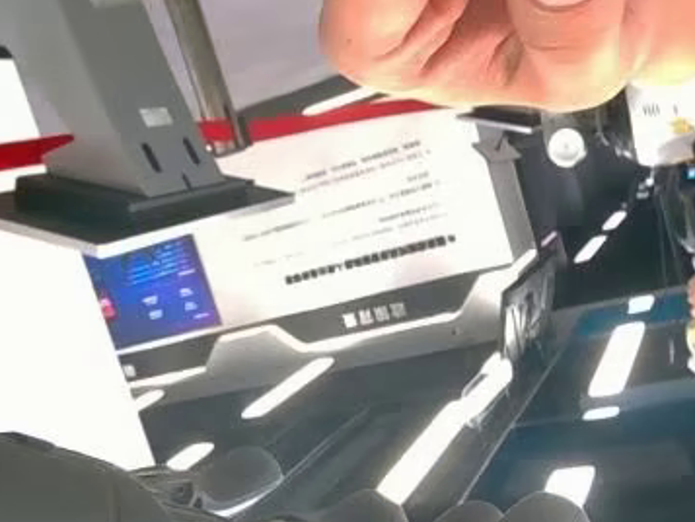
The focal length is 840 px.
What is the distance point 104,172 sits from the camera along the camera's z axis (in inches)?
50.99

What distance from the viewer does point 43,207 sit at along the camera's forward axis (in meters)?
1.245

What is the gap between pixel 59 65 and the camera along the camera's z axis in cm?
131.5

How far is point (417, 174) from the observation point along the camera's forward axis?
5.087 metres

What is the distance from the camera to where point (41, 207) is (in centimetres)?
124.5

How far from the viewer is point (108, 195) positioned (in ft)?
4.195

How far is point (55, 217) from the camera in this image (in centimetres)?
121.1

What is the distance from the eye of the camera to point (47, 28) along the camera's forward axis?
1.316 metres

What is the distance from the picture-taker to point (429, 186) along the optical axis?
200.23 inches
